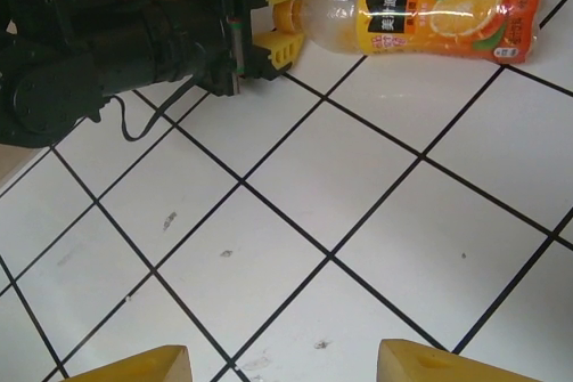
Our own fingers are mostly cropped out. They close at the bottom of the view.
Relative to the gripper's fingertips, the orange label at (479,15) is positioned 5.5 in to the right, 1.9 in up and 10.3 in forward.
